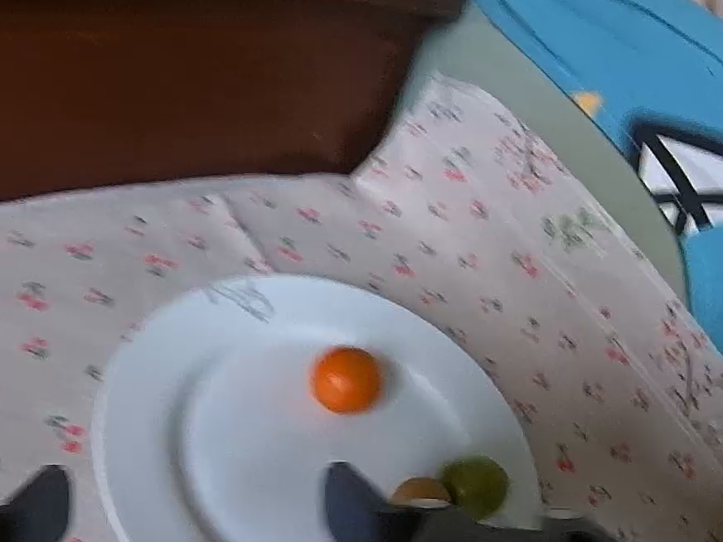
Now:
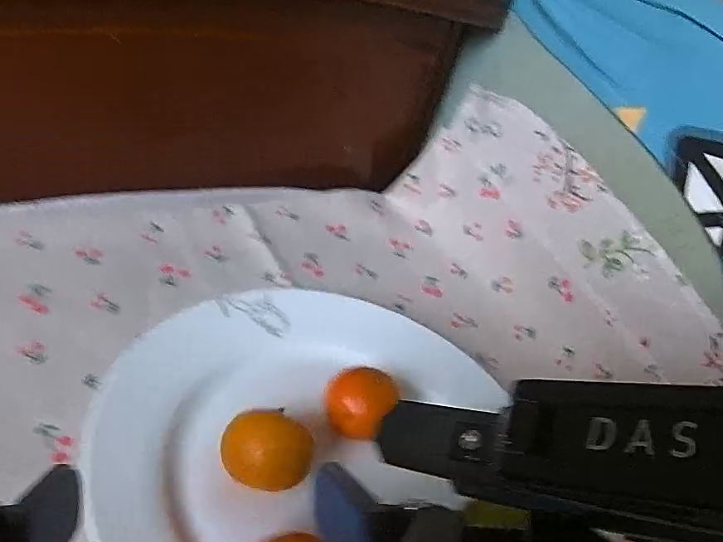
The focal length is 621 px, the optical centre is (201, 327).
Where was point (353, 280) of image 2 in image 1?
[328, 262]
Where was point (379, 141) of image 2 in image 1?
[346, 127]
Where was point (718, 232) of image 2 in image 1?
[672, 210]
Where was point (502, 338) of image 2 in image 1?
[470, 311]
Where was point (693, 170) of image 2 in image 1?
[647, 151]
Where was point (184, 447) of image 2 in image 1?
[186, 430]
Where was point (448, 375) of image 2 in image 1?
[424, 351]
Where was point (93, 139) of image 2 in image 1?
[76, 138]
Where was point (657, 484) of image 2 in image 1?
moved
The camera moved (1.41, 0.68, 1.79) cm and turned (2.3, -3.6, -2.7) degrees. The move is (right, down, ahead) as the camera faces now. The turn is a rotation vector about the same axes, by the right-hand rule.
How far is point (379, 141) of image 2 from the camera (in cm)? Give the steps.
Same point in image 1: (346, 127)
Lens distortion: too large to triangulate
Depth ≈ 38.7 cm
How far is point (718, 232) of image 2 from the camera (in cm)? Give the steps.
Same point in image 1: (672, 210)
Lens distortion: too large to triangulate
Depth ≈ 21.8 cm
